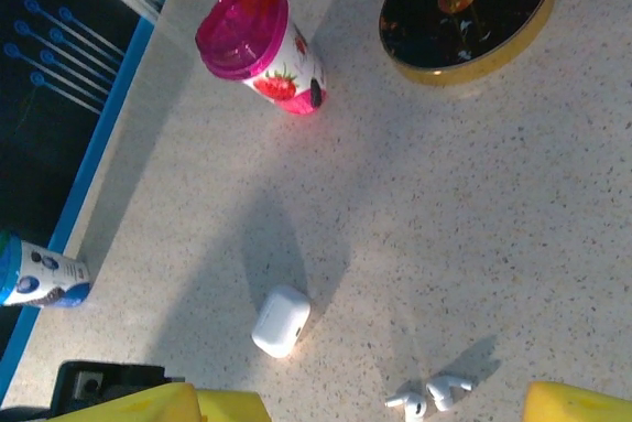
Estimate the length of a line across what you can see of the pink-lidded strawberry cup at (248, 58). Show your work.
Physical size: about 8.7 cm
Edge pixels: (215, 75), (300, 33)
Size in the image = sqrt((300 - 215)^2 + (75 - 33)^2) = 95 px
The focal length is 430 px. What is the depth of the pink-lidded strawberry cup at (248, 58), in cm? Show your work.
Depth = focal length * physical size / size in the image = 430 * 8.7 / 95 = 39.4 cm
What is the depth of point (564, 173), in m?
0.309
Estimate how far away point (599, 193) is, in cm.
29.4
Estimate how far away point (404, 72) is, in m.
0.397
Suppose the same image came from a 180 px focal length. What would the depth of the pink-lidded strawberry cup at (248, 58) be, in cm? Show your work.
Depth = focal length * physical size / size in the image = 180 * 8.7 / 95 = 16.5 cm
